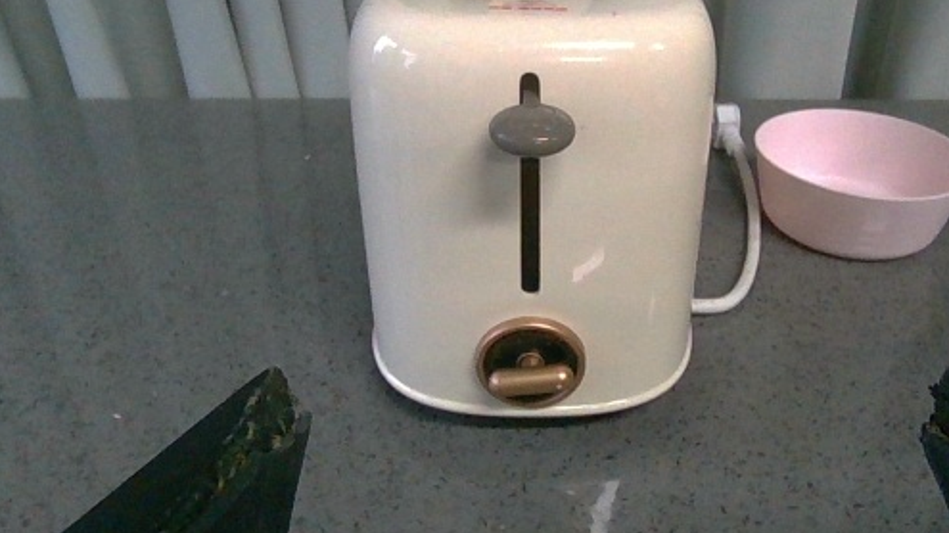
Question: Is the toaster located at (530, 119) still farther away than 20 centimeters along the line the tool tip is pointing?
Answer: No.

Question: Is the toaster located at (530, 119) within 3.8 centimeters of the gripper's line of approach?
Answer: Yes.

